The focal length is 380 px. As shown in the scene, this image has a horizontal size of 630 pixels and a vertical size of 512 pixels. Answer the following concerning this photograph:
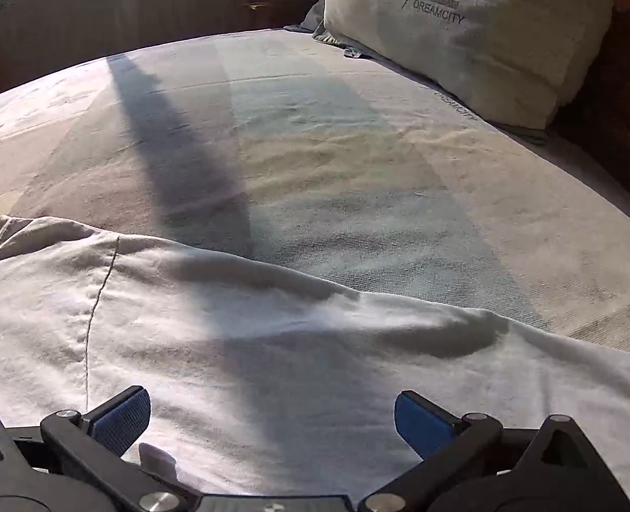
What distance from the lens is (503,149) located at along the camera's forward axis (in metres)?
0.40

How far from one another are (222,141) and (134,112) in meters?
0.20

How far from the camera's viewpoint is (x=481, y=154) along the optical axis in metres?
0.38

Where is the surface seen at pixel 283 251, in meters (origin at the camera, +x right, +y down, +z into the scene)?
(-0.020, -0.003, 0.249)

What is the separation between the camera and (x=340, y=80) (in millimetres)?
565

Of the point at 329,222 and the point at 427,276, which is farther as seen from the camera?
the point at 329,222

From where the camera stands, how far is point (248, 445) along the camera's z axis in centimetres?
14.9

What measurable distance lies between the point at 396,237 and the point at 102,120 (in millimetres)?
449

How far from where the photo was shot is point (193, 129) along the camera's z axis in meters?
0.41

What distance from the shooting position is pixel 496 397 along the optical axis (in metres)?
0.17

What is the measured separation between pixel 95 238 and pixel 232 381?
0.16 m

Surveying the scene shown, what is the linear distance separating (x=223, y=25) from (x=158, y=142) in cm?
196.4

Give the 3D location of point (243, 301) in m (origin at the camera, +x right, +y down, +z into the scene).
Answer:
(-0.041, 0.026, 0.214)

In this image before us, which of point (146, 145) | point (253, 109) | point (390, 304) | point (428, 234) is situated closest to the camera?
point (390, 304)

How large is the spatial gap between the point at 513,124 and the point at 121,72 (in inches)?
32.03

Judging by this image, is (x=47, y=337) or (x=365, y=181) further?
(x=365, y=181)

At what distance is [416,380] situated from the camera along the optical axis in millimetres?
177

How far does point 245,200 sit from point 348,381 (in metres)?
0.17

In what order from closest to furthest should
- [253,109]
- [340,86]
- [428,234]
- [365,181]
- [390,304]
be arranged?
1. [390,304]
2. [428,234]
3. [365,181]
4. [253,109]
5. [340,86]

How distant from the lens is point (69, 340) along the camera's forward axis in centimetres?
18.3

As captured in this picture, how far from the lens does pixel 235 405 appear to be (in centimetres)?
16.4

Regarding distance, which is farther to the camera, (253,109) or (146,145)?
(253,109)

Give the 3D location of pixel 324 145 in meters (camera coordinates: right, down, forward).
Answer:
(0.011, -0.110, 0.371)
